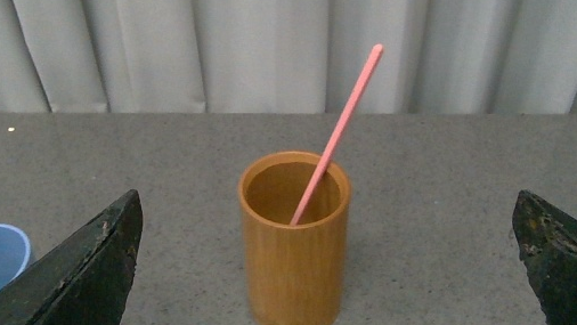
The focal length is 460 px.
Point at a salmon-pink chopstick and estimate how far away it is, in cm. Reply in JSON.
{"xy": [338, 135], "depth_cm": 33.6}
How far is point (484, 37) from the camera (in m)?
0.586
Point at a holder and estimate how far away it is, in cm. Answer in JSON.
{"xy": [294, 245], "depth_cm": 30.0}
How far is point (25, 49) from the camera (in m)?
0.599
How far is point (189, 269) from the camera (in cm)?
41.6
